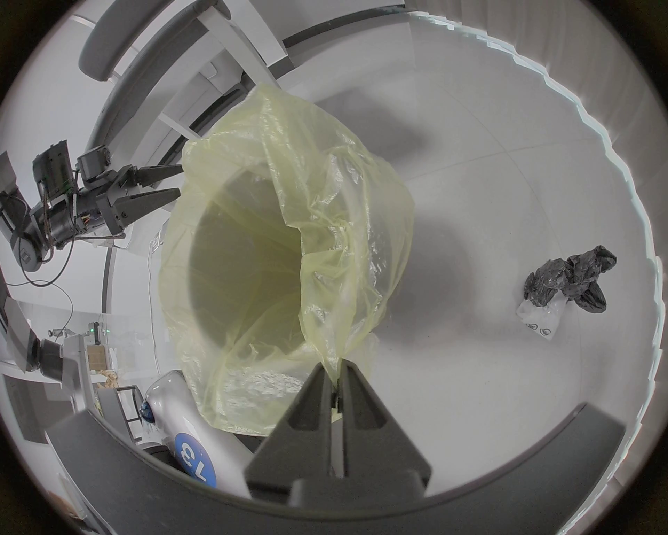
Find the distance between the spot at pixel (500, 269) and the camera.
10.5 inches
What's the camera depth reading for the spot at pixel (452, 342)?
11.0 inches
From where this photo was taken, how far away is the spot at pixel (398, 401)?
11.5 inches
